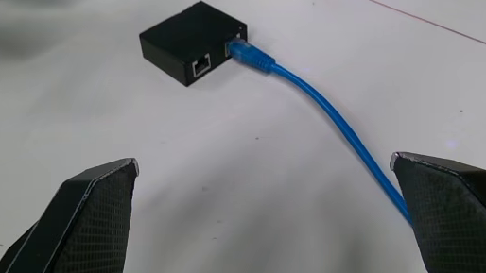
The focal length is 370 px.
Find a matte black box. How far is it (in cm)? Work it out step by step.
Pixel: (185, 45)
Edge pixels: (156, 65), (230, 17)
Apparent span = √((230 - 156)² + (65 - 17)²) = 88 px
Real span ≈ 5.8 cm
Depth = focal length · real span / apparent span = 370 · 5.8 / 88 = 24.4 cm
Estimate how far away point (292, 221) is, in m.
0.166
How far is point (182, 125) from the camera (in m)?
0.206
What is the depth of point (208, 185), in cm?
18.0
